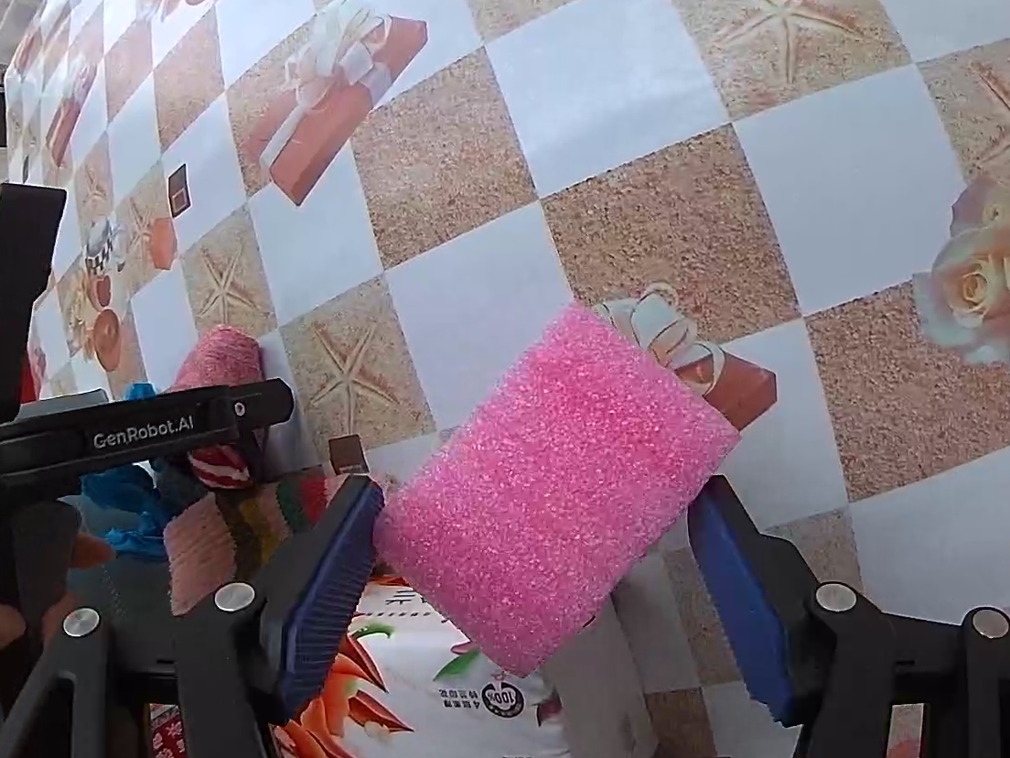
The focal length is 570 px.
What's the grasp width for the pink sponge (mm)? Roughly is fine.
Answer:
Around 45 millimetres
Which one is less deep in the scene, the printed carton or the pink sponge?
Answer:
The pink sponge
